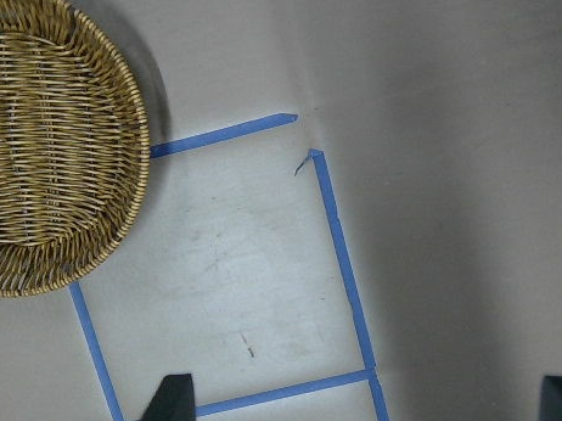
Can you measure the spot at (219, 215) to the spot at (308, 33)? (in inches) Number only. 6.6
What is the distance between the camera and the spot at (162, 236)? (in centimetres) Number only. 49.7
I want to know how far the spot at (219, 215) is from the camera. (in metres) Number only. 0.488
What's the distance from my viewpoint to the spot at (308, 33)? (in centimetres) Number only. 45.1
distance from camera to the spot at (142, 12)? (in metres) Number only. 0.460
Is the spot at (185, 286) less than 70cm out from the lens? yes
